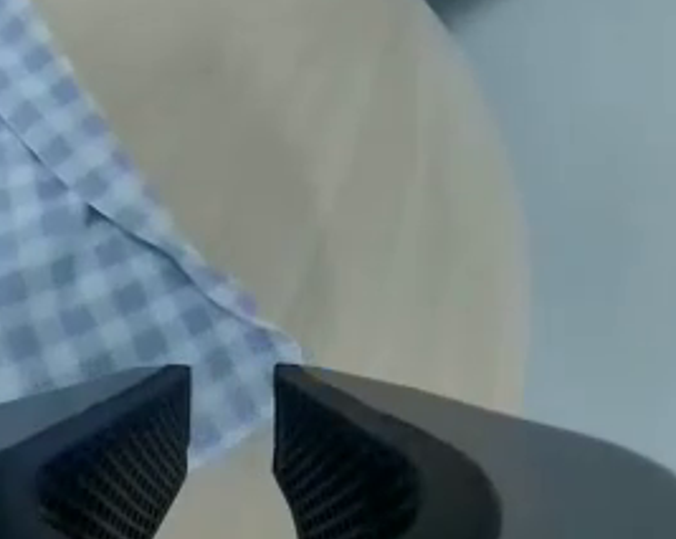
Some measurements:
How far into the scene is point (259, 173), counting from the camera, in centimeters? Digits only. 20.4
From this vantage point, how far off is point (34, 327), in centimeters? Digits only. 11.4
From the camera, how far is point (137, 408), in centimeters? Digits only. 8.4
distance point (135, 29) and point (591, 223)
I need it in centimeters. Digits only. 72.9
